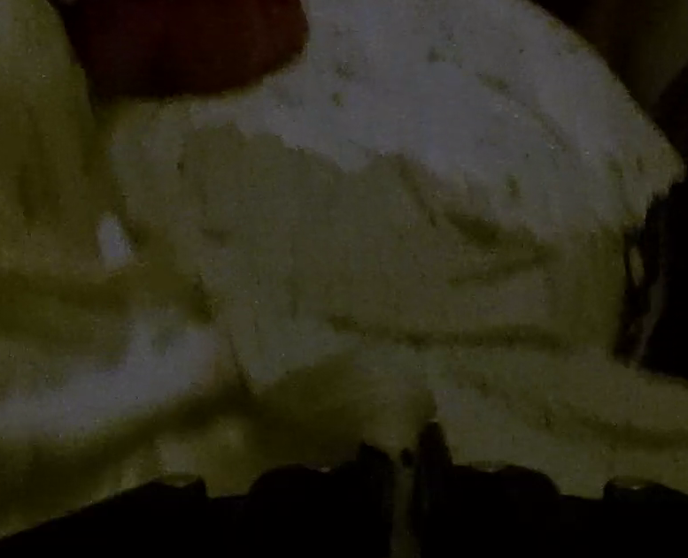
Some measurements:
<question>What is the Euclidean distance between the red cloth seen at x=206, y=10 and the spot at pixel x=357, y=148 (cm)?</question>
<answer>20.3</answer>
<question>From where the camera stands, is the spot at pixel x=421, y=304 or the spot at pixel x=202, y=29 closer?</question>
<answer>spot at pixel x=421, y=304</answer>
<question>Depth-wise, how much farther is the spot at pixel x=390, y=42 than the red cloth seen at x=206, y=10 (cm)?</question>
<answer>26.4</answer>
<question>Length of the straight line joining the spot at pixel x=390, y=42 and the spot at pixel x=421, y=304 (cm)?</question>
<answer>50.3</answer>
